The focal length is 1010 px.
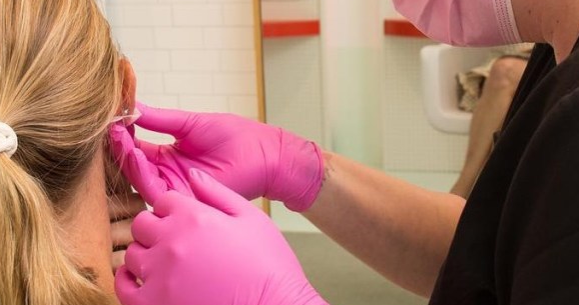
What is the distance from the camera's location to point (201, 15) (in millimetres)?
2740

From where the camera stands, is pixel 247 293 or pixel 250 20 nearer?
pixel 247 293

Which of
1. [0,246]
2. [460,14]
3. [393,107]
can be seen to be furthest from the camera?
[393,107]

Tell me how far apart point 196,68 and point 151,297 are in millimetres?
1724

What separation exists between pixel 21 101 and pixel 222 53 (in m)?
1.70

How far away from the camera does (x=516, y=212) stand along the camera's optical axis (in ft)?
3.27

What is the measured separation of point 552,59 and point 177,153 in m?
0.57

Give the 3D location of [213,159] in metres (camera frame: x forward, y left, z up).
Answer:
(1.53, 0.12, -0.01)

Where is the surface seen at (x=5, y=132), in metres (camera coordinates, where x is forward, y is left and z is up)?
(1.04, 0.30, 0.02)

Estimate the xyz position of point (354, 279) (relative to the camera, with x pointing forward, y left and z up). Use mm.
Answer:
(2892, -184, -359)

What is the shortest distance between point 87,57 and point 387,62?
160 cm

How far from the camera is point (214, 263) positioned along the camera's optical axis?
1.11 meters

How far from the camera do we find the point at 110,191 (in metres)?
1.35

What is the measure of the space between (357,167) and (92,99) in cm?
56

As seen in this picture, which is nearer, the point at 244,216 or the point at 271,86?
the point at 244,216

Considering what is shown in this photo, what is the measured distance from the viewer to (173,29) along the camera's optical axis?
2773mm

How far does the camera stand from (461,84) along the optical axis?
2.62m

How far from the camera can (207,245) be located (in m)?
1.11

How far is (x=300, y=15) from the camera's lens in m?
2.66

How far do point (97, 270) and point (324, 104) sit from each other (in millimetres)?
1584

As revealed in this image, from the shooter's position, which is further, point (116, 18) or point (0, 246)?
point (116, 18)

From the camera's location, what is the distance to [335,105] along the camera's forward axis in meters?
2.74

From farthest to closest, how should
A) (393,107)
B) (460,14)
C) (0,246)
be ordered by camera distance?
(393,107), (460,14), (0,246)
